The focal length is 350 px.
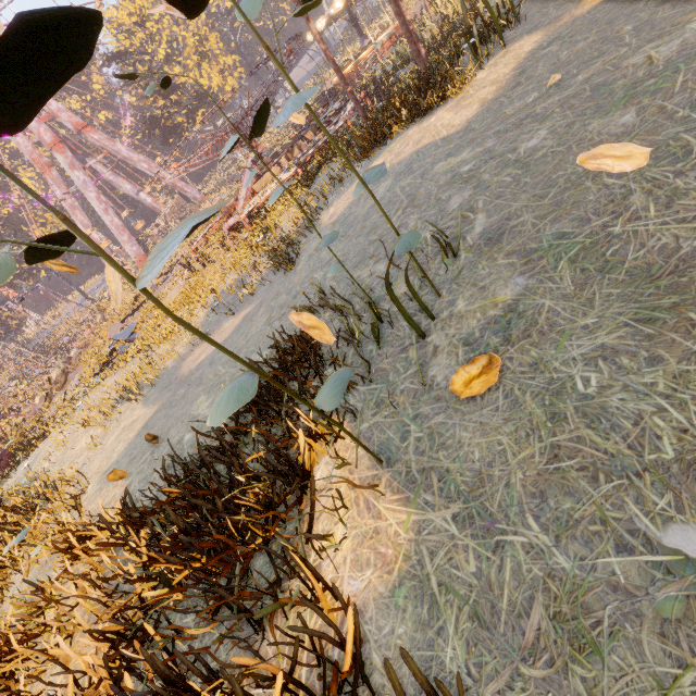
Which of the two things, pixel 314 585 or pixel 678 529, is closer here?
pixel 678 529

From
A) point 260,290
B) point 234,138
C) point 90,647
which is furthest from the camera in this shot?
point 260,290

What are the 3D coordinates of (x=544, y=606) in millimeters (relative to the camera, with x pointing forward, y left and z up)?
(1364, -770, -1013)

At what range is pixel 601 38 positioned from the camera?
176 inches

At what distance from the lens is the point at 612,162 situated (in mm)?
2023

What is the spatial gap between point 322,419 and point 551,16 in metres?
8.45

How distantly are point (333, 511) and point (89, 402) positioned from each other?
10.7m

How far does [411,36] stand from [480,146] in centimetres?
550

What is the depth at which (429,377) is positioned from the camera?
2.49m

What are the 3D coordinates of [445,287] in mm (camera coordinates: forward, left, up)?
(3057, -855, 530)

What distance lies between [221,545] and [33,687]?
8.62 ft

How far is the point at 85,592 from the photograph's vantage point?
3.51 metres

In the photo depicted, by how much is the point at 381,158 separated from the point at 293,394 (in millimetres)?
7134

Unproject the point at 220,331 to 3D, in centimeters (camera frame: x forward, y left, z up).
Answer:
(815, 299, 39)

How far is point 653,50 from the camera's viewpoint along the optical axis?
3.46m

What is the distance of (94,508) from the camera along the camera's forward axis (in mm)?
4855

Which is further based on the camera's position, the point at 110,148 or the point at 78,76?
the point at 78,76

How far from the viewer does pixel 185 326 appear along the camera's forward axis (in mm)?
1461

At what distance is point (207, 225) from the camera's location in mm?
21516

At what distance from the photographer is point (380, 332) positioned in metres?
3.25

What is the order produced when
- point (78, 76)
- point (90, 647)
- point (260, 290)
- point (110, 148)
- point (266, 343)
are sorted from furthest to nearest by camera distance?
point (78, 76) → point (110, 148) → point (260, 290) → point (266, 343) → point (90, 647)

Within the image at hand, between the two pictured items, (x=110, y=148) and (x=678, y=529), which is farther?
(x=110, y=148)

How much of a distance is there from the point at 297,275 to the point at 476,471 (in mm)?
5296
